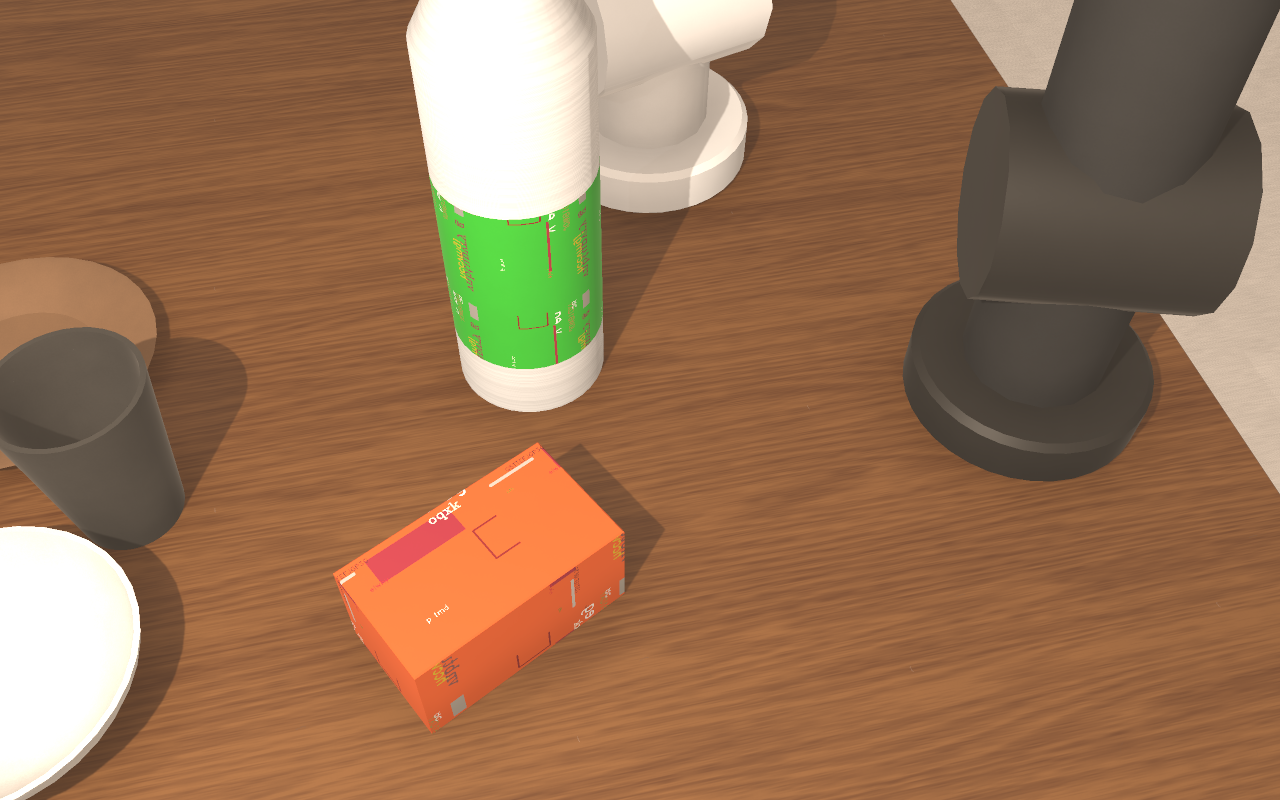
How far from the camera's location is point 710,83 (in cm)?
84.0

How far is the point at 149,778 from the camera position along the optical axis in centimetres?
56.1

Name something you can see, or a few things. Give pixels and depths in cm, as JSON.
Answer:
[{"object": "box", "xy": [484, 584], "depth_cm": 55.6}]

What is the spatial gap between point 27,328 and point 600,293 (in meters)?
0.364

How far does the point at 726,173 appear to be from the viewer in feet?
2.651

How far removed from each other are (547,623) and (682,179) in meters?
0.334

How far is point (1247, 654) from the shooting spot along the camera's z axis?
1.993 ft

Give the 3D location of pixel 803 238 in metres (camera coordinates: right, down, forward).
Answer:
(0.110, -0.109, 0.793)

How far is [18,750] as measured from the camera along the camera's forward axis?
22.25 inches

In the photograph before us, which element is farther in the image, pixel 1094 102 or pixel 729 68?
pixel 729 68

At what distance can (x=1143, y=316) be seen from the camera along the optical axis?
753 mm

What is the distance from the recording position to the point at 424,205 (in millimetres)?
809

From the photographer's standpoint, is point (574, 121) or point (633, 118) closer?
point (574, 121)

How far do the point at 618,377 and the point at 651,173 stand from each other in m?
0.152

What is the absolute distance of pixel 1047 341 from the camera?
0.622m

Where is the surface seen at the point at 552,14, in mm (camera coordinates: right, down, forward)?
(-38, -169, 515)

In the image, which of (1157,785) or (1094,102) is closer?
(1094,102)

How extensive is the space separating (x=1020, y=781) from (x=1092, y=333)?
0.230 metres
